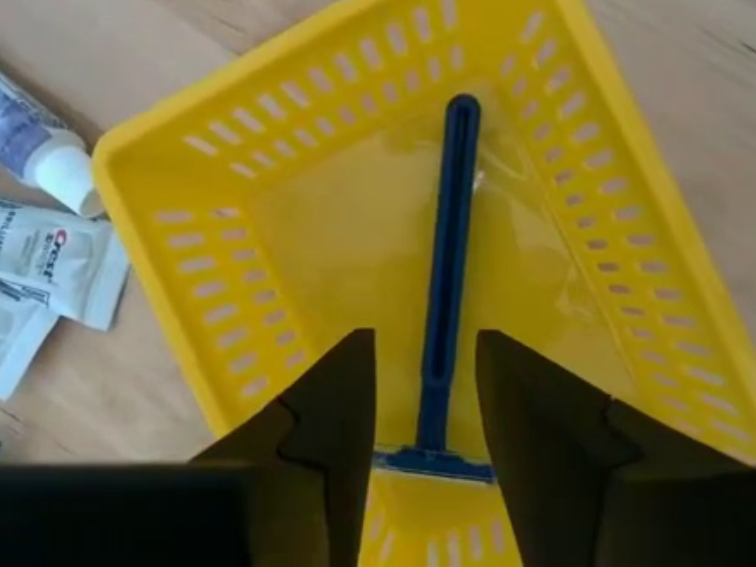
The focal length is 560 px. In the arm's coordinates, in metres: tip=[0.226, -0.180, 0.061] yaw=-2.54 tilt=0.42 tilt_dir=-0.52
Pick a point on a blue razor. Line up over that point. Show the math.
Blue razor: at (446, 259)
Going straight down, the gripper lands at: (450, 329)
Error right in the picture: about -0.001 m
Error up in the picture: about 0.021 m
Picture right, in the arm's axes = (cos(yaw), sin(yaw)) = (cos(-2.54), sin(-2.54)) = (-0.824, -0.566)
Picture up, in the arm's axes = (-sin(yaw), cos(yaw)) = (0.566, -0.824)
Move = error right * picture right + error up * picture up = -0.001 * (-0.824, -0.566) + 0.021 * (0.566, -0.824) = (0.013, -0.017) m
Goal = tip + move = (0.226, -0.180) + (0.013, -0.017) = (0.239, -0.197) m
Length of the move = sqrt(0.013^2 + (-0.017)^2) = 0.021 m
Lined up to begin with (within 0.02 m)? 0.021 >= 0.02, so no
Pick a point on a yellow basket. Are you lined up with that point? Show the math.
Yellow basket: at (167, 137)
Going straight down, the gripper lands at: (450, 329)
Error right in the picture: about -0.063 m
Error up in the picture: about 0.049 m
Picture right, in the arm's axes = (cos(yaw), sin(yaw)) = (cos(-2.54), sin(-2.54)) = (-0.824, -0.566)
Picture up, in the arm's axes = (-sin(yaw), cos(yaw)) = (0.566, -0.824)
Move = error right * picture right + error up * picture up = -0.063 * (-0.824, -0.566) + 0.049 * (0.566, -0.824) = (0.080, -0.005) m
Goal = tip + move = (0.226, -0.180) + (0.080, -0.005) = (0.306, -0.185) m
Length of the move = sqrt(0.080^2 + (-0.005)^2) = 0.080 m
Lined up (within 0.02 m)? 0.080 >= 0.02, so no
